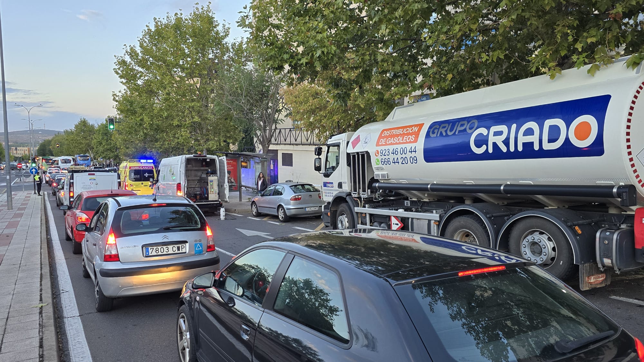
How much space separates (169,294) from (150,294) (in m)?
1.12

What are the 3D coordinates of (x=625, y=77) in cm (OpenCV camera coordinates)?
(385, -132, 558)

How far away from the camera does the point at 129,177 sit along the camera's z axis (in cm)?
2166

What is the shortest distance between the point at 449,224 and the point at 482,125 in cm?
206

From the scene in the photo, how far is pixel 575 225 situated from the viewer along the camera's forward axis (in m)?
6.12

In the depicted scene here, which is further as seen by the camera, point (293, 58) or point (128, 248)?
point (293, 58)

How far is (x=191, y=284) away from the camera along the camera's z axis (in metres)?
4.11

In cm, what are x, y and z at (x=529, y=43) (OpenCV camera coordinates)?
(471, -312, 1001)

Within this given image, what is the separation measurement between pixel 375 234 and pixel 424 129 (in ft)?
19.2

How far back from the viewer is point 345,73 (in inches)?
502

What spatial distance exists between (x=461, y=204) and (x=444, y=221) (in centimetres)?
48

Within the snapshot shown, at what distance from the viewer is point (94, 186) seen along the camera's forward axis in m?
16.9

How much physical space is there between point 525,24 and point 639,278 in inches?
217

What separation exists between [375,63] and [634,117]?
21.4 ft

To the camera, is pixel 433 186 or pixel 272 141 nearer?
pixel 433 186

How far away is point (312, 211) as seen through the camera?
16.2 meters

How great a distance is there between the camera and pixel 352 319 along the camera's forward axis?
2.22 m

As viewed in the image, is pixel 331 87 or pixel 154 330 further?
pixel 331 87

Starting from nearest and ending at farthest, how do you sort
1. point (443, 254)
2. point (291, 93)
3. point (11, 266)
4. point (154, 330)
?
point (443, 254)
point (154, 330)
point (11, 266)
point (291, 93)

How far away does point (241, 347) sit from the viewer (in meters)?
2.96

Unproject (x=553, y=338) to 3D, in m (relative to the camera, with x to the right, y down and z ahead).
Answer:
(1.12, 0.77, 2.14)

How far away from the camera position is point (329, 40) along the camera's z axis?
9.92m

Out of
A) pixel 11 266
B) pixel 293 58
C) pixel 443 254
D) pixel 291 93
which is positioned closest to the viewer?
pixel 443 254
